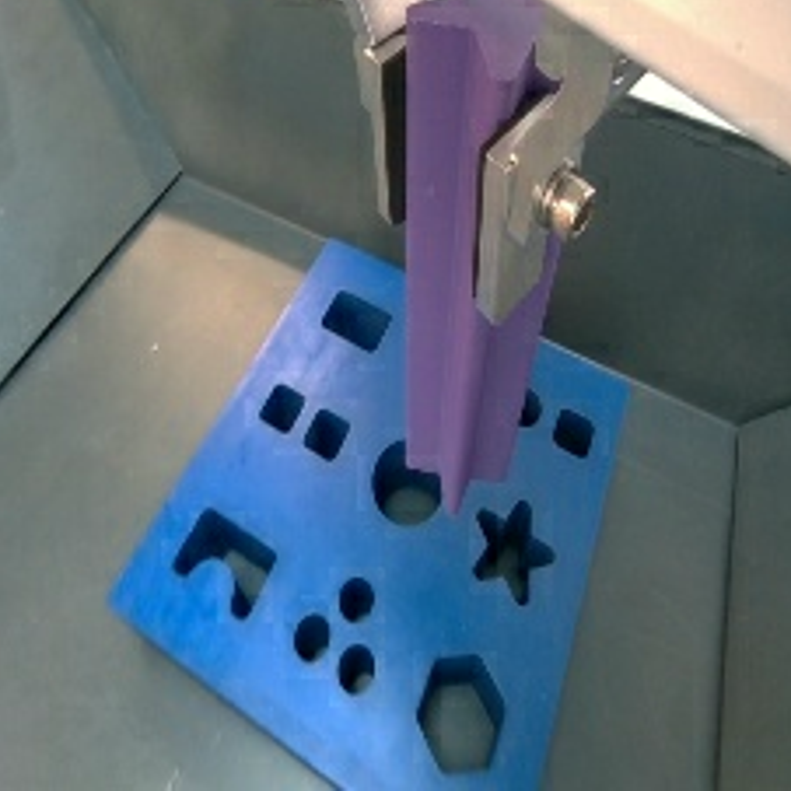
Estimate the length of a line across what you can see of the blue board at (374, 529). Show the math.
True size: about 22.7 cm
Edges: (203, 444), (573, 628)
Size in pixels = sqrt((573 - 203)^2 + (628 - 444)^2) = 413 px
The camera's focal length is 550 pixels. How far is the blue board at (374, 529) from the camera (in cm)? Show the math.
Distance from the camera = focal length * true size / size in pixels = 550 * 22.7 / 413 = 30.2 cm
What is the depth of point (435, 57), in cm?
12.5
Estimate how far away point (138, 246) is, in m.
0.472
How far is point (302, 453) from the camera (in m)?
0.329
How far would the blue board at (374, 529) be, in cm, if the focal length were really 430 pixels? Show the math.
Distance from the camera = focal length * true size / size in pixels = 430 * 22.7 / 413 = 23.6 cm
